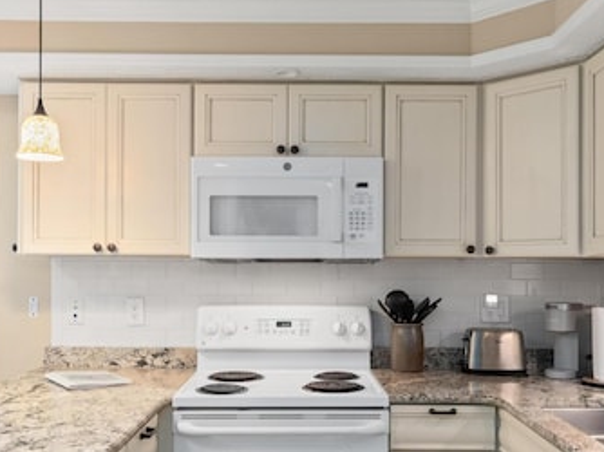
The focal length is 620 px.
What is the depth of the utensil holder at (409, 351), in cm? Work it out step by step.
Opposite edges: (407, 323), (407, 372)
True size ≈ 22.0 cm
Size in pixels = 372 − 323 = 49 px
Depth = focal length × true size / size in pixels = 620 × 22.0 / 49 = 278.4 cm
